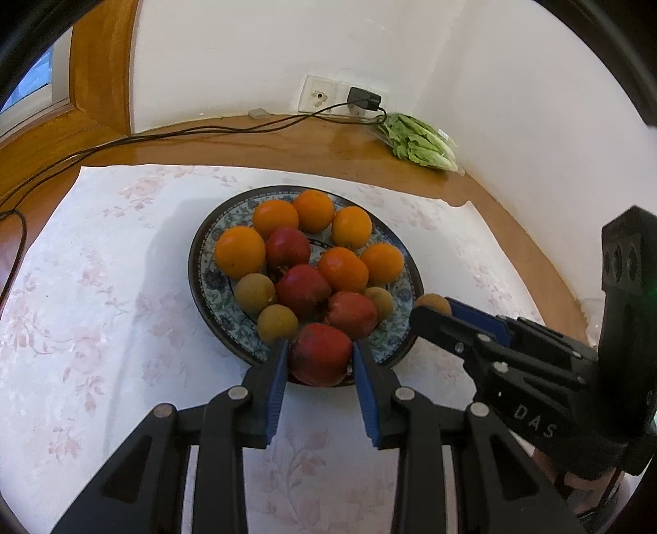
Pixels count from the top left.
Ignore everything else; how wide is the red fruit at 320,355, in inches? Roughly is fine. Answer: About 1 in
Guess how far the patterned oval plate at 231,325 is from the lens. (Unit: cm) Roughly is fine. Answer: About 14 cm
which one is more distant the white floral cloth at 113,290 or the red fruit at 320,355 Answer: The white floral cloth
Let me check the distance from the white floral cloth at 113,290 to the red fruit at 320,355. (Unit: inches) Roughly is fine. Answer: About 6 in
